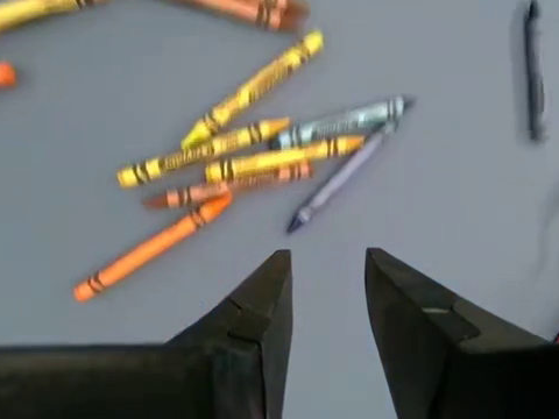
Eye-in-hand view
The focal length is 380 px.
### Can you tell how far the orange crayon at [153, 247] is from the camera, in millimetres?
197 mm.

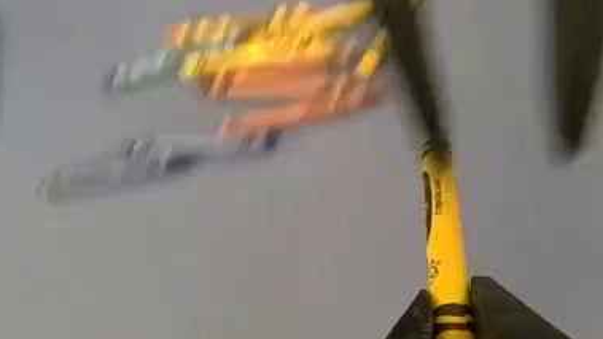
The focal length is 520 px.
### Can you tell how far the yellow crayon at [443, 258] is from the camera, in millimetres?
99 mm.

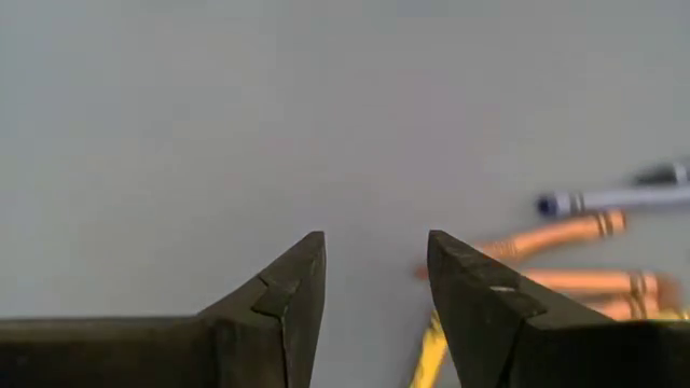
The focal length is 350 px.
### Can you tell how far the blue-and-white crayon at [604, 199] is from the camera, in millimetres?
151 mm.

